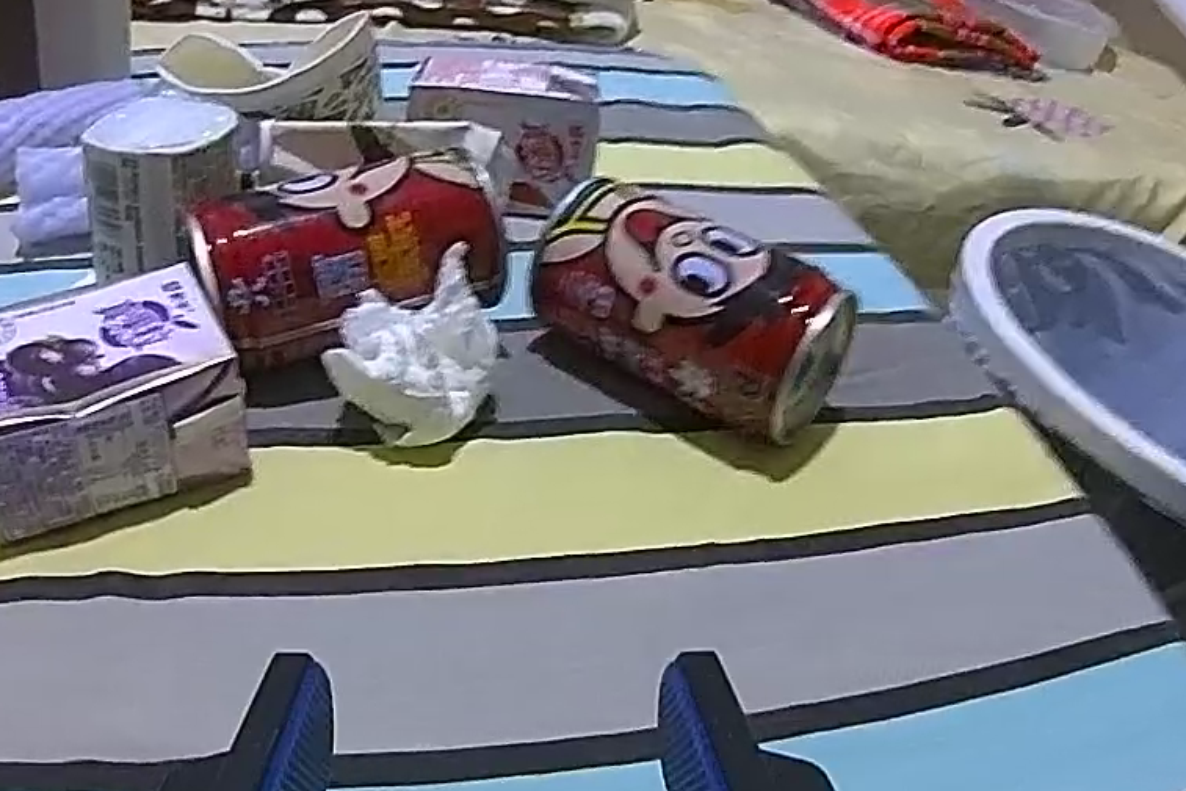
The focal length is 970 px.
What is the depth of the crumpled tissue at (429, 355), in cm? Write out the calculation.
Real size ≈ 4.5 cm
Endpoints: (342, 400), (492, 324)
Size in pixels = √((492 - 342)² + (400 - 324)²) = 168 px
Distance from the camera = focal length · real size / size in pixels = 970 · 4.5 / 168 = 26.0 cm
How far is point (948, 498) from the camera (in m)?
0.26
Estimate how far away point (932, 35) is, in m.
0.90
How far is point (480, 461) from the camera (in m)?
0.26
